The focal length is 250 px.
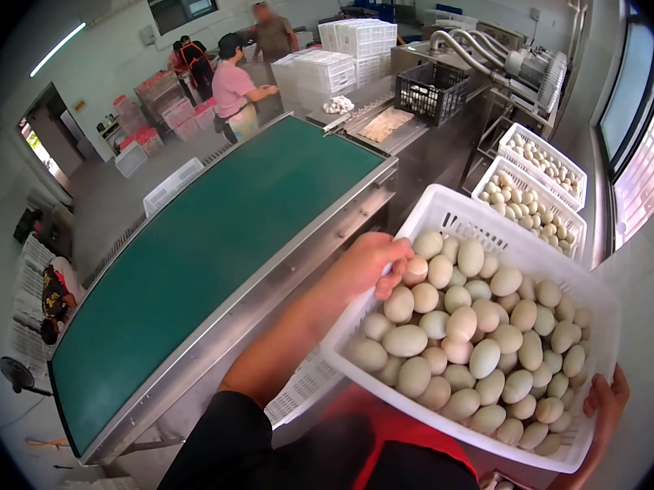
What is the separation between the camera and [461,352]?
29.6 cm

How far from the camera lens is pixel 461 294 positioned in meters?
0.336

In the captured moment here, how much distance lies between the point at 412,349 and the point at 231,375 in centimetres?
26.6

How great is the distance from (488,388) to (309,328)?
27.5 cm

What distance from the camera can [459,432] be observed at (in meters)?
0.193

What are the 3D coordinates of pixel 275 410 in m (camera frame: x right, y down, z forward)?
(-0.271, 0.853, 1.073)

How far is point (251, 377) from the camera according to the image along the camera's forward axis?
0.307 metres

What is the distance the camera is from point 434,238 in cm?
38.5

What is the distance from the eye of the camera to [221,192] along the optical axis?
114.6 cm

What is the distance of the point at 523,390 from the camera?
0.231m

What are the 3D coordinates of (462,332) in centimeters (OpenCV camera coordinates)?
(18.7, 12.1, 29.6)

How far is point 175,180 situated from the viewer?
4.674 ft

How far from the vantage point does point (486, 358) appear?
272mm

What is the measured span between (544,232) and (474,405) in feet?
2.513

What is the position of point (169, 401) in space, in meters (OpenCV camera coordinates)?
(-0.713, 0.694, 0.791)

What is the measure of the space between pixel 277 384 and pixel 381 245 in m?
0.257
